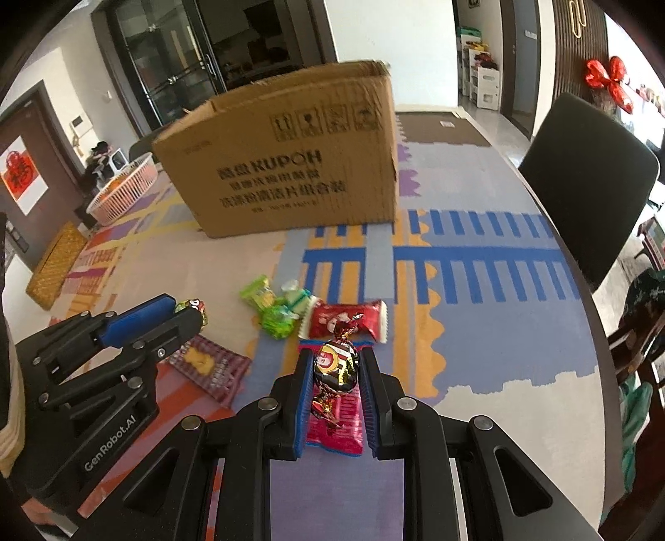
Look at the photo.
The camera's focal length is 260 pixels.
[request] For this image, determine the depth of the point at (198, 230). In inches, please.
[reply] About 12.7 inches.
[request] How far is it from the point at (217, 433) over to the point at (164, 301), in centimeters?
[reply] 11.2 centimeters or so.
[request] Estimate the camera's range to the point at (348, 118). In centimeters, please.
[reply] The point at (348, 118) sits about 16.1 centimeters away.
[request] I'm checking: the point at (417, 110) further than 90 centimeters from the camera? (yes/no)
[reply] No
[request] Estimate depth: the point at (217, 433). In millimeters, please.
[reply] About 64 millimeters from the camera.
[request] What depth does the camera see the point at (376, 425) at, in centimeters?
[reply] Its depth is about 6.9 centimeters.
